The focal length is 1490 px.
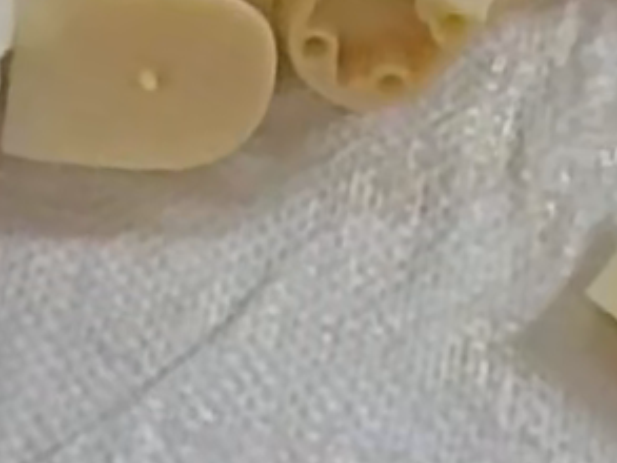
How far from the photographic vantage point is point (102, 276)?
285 mm

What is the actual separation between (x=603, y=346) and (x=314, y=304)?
5.6 centimetres

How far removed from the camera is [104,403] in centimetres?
27.3

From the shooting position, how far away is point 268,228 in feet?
0.969

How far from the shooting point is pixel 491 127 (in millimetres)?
313

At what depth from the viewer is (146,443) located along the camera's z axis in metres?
0.271

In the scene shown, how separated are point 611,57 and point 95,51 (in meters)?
0.122

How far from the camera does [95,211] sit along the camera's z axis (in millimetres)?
291

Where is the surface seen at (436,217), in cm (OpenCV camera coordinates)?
(2.5, -0.3, 30.1)

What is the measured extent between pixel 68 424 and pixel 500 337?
85 millimetres

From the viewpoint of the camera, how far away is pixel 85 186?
292 millimetres

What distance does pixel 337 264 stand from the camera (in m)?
0.294

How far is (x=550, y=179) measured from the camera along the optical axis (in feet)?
1.017

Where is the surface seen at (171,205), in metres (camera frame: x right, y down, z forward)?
(-0.027, -0.005, 0.294)

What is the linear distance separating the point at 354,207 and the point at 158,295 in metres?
0.044

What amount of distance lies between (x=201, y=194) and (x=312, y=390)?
0.046 m

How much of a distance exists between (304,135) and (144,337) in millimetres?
56

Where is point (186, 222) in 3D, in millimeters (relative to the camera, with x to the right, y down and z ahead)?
(-24, -2, 293)
